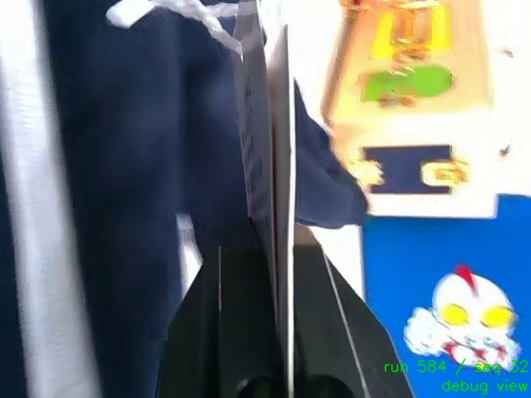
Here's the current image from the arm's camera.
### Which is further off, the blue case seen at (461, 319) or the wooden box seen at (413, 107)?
blue case

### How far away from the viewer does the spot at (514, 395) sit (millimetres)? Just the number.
476

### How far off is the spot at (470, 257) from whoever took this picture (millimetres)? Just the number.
498

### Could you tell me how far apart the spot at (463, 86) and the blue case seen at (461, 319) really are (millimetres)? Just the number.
238

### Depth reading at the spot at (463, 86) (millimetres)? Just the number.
415

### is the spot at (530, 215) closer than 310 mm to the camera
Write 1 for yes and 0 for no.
0

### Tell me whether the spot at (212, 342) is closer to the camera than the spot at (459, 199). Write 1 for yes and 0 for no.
1

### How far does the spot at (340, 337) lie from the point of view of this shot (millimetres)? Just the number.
65

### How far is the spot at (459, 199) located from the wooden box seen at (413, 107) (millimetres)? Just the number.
103

